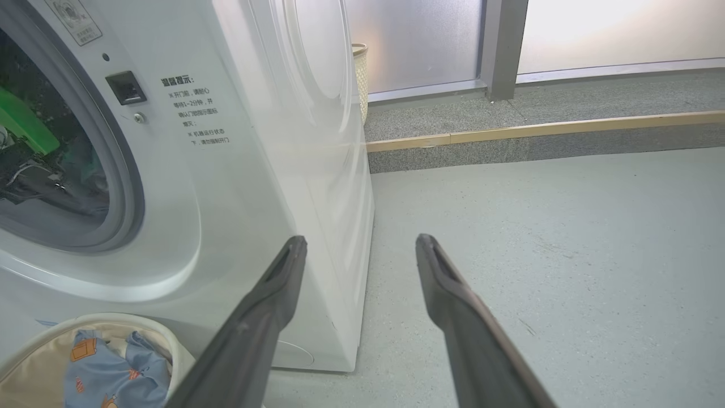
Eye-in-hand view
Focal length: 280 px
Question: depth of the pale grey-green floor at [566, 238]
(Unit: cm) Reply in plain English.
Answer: Looks like 61.6 centimeters.

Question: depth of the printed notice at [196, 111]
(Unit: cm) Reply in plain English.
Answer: Looks like 18.4 centimeters.

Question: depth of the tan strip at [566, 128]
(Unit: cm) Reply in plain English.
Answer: Looks like 80.3 centimeters.

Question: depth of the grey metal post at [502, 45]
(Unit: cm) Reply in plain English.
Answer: Looks like 88.4 centimeters.

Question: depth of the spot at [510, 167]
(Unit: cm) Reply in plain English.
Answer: Looks like 86.4 centimeters.

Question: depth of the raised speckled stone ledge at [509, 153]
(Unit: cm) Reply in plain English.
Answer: Looks like 86.9 centimeters.

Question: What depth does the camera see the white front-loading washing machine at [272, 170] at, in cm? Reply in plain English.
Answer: Depth: 21.2 centimeters.

